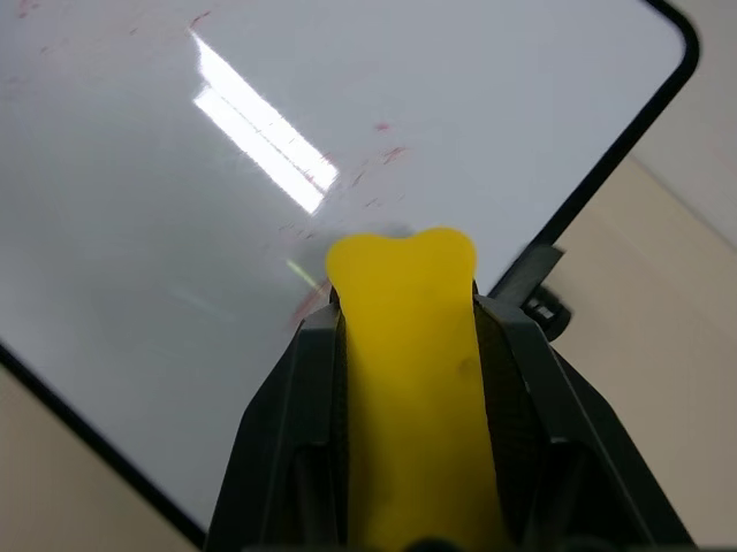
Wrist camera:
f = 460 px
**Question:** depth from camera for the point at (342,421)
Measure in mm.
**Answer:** 72 millimeters

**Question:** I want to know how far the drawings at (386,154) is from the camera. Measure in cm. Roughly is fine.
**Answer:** 12 centimeters

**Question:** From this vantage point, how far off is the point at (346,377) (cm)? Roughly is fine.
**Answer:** 8 centimeters

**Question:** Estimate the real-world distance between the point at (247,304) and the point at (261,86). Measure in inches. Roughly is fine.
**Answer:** 2 inches

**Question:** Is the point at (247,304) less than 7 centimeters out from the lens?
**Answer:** nope

